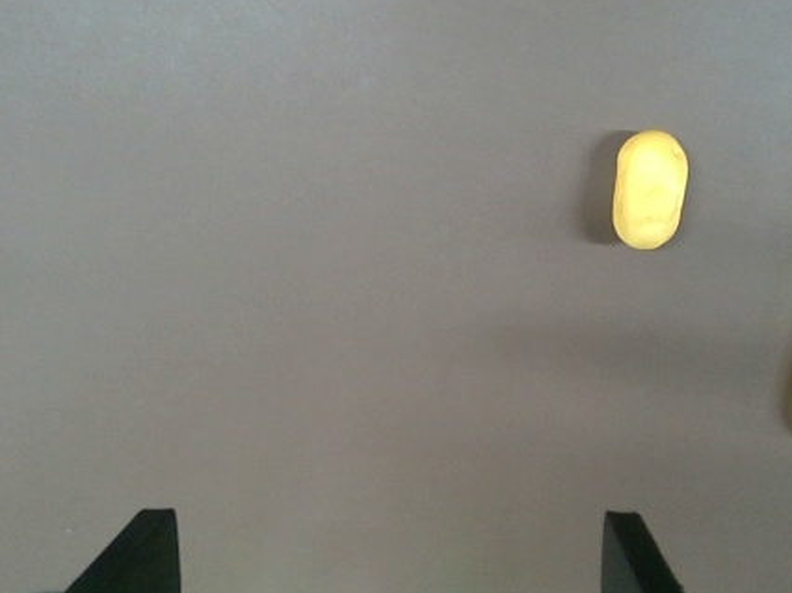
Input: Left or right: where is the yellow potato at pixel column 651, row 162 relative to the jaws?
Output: With the gripper as reference, the yellow potato at pixel column 651, row 162 sits to the right.
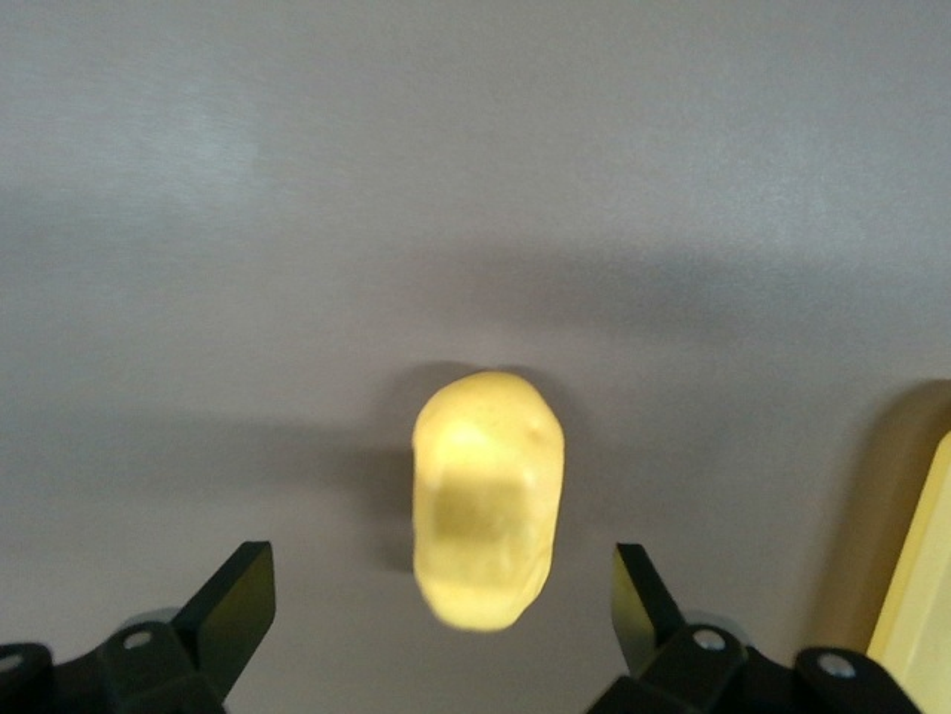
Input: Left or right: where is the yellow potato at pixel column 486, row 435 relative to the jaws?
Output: With the gripper as reference, the yellow potato at pixel column 486, row 435 sits to the right.
